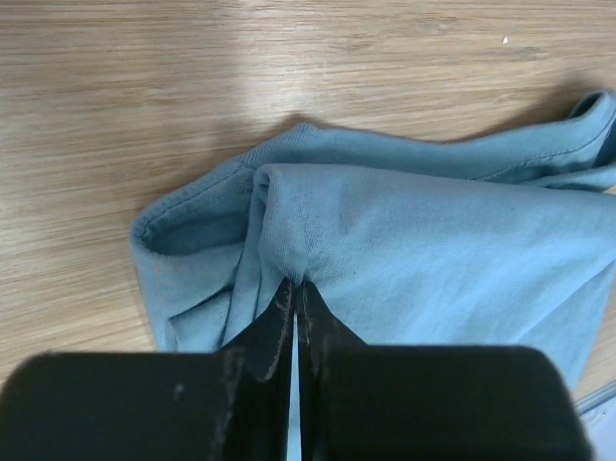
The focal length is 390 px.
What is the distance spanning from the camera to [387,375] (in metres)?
0.03

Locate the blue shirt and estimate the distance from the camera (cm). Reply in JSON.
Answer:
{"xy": [416, 263], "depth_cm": 15.3}

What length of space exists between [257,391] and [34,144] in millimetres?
100

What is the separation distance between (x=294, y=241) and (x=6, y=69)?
8.7 centimetres

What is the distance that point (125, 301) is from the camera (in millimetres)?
144

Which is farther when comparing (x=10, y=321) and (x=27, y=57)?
(x=10, y=321)

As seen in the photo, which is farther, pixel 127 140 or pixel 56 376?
pixel 127 140

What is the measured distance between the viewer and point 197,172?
0.13 m

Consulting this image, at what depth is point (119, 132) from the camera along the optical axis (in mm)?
111

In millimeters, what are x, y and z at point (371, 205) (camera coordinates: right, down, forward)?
(22, -9, 137)

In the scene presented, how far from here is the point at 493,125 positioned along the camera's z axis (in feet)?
0.57

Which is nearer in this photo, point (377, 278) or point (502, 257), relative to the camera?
point (377, 278)

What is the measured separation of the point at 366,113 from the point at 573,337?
20.8 centimetres

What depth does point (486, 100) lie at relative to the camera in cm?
16.5

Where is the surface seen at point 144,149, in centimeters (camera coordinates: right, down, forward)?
(-4.9, -2.4, 11.7)

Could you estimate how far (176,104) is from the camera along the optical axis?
11.4 cm

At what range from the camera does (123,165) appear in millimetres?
117

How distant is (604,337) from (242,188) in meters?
0.51
